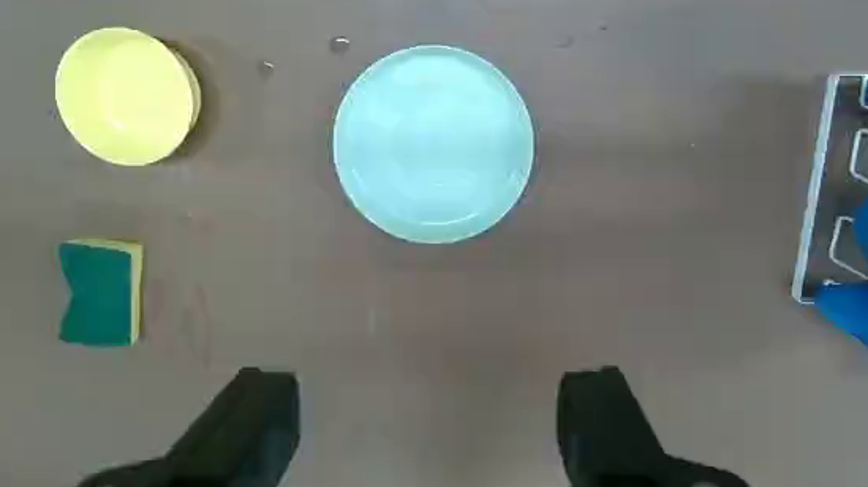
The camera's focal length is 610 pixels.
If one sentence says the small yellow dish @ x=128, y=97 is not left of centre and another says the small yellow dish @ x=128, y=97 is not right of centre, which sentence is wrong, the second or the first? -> the first
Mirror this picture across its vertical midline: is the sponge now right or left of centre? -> right
